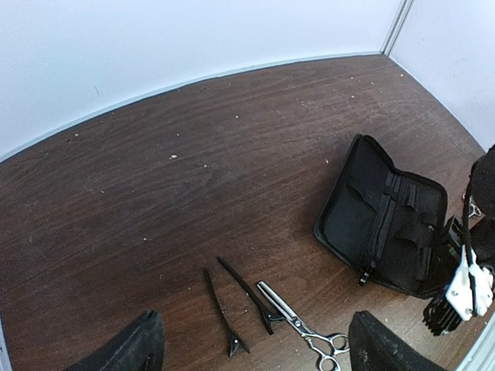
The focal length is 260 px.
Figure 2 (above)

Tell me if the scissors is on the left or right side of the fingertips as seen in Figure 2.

right

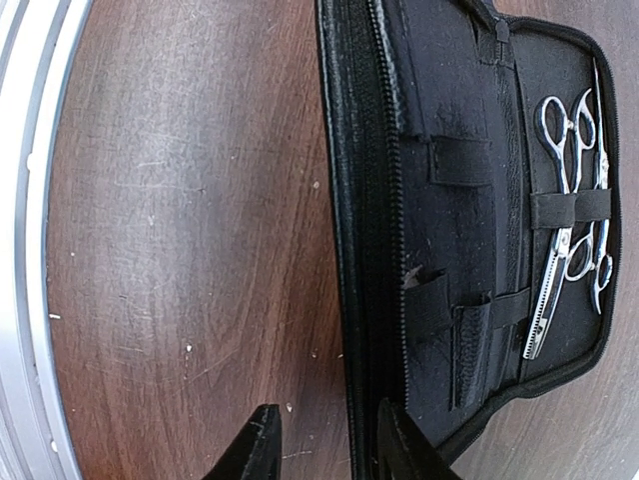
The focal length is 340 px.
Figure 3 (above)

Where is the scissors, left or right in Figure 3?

right

